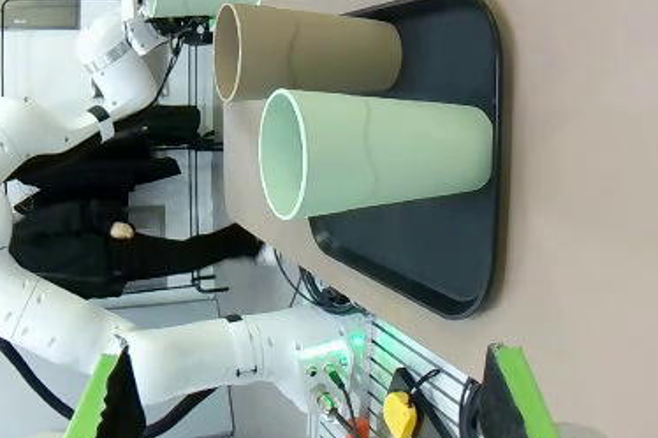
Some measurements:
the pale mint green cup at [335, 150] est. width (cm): 7.0
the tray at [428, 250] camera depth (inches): 21.6
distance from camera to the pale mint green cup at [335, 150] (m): 0.392
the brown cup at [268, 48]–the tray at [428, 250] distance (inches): 8.7
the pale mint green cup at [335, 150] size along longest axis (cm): 16.9
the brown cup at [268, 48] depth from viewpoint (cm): 50.8
